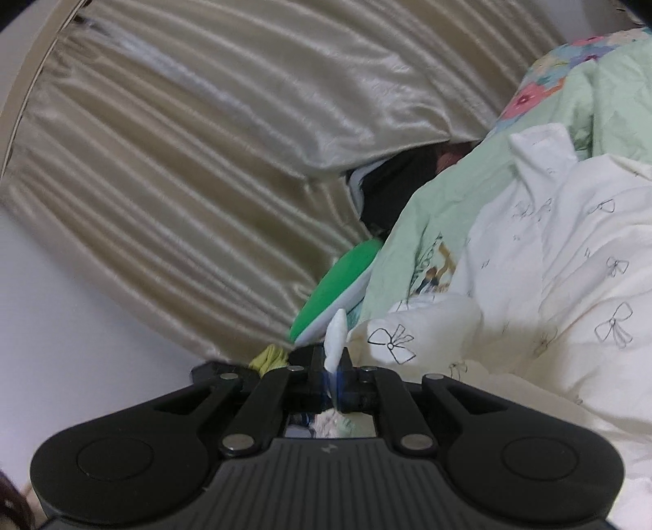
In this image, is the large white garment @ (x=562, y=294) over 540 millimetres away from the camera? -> no
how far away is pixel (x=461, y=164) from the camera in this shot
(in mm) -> about 601 millimetres
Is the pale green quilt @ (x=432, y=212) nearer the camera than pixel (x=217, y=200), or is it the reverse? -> the pale green quilt @ (x=432, y=212)
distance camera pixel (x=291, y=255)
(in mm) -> about 1052 millimetres
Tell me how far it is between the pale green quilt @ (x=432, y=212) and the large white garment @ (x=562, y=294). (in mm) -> about 433 millimetres
